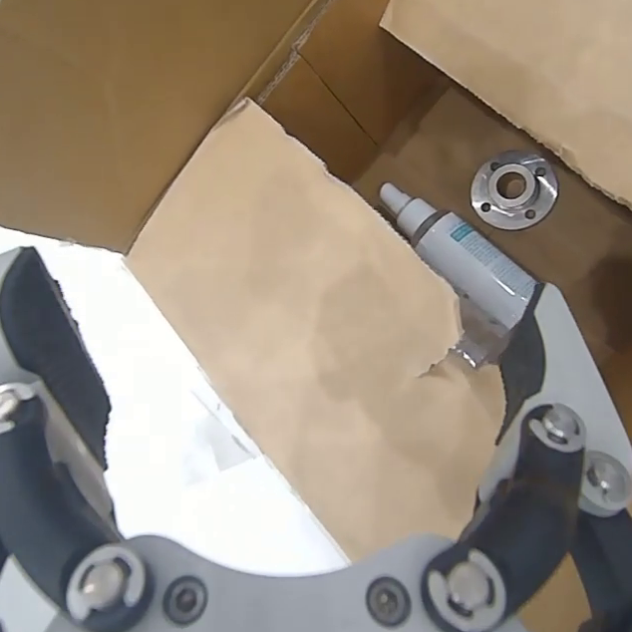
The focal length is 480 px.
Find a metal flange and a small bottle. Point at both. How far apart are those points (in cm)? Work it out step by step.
Metal flange: at (511, 188), depth ≈ 34.2 cm
Small bottle: at (459, 246), depth ≈ 31.9 cm
Difference in the image plane ≈ 6.3 cm
Depth difference = 34.2 - 31.9 = 2.3 cm
Total distance = sqrt(difference in the image plane^2 + depth difference^2) = sqrt(6.3^2 + 2.3^2) = 6.7 cm
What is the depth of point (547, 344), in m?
0.097
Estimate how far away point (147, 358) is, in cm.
46.5
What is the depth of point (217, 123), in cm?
25.6
